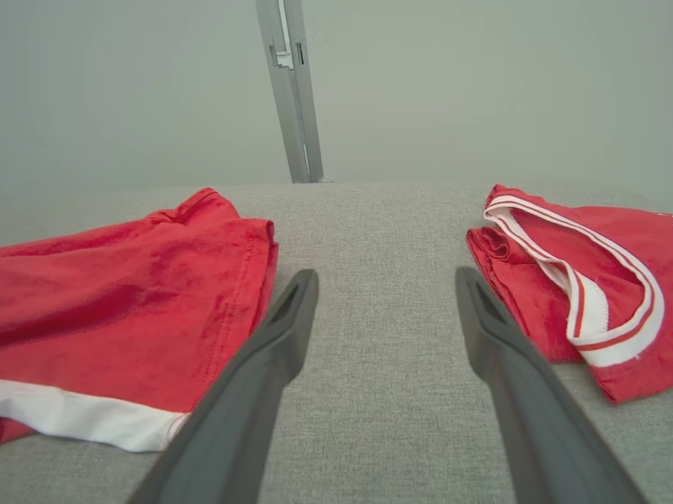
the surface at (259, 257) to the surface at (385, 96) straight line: 466 millimeters
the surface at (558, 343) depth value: 193 millimeters
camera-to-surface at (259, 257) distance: 259 millimeters
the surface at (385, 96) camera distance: 603 millimeters
